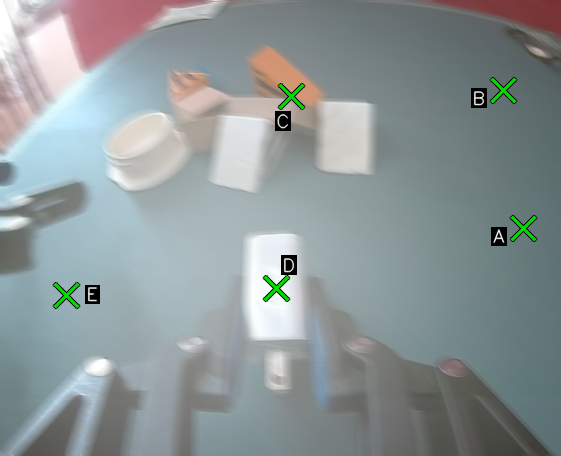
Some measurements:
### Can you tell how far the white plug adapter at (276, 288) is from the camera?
Approx. 0.099 m

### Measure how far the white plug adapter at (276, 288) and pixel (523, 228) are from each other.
Approx. 0.138 m

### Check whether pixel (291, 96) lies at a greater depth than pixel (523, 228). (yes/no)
Yes

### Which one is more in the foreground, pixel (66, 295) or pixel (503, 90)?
Pixel (66, 295)

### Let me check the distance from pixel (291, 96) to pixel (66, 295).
Approx. 0.195 m

